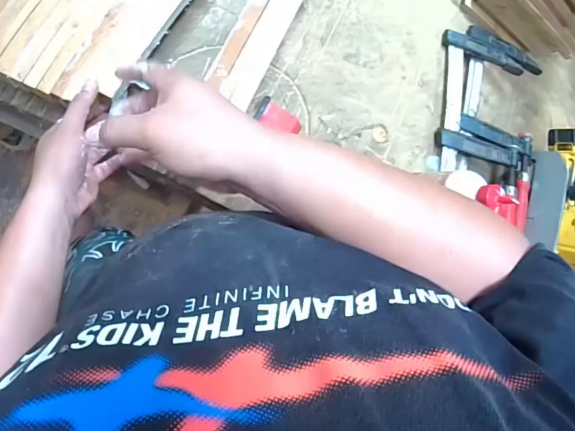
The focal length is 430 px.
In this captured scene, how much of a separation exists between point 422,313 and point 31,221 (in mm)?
333

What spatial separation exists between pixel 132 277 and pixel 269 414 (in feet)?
0.490

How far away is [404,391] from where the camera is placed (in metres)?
0.179

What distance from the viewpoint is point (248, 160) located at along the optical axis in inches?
11.28

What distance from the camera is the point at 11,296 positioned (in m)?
0.305

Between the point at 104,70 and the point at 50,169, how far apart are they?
0.121 metres

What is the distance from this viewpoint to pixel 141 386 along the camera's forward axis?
18.1 centimetres

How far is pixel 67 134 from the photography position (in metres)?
0.369

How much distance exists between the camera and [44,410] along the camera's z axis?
0.160m

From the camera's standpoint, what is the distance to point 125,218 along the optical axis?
1300mm

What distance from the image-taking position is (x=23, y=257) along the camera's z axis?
1.069 ft

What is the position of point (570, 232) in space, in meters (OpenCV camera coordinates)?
(0.442, 0.001, 0.558)

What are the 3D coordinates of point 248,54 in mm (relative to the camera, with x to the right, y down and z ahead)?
(-36, -180, 452)

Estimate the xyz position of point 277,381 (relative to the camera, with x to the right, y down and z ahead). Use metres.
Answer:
(-0.004, 0.081, 0.197)

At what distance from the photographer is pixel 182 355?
0.212m
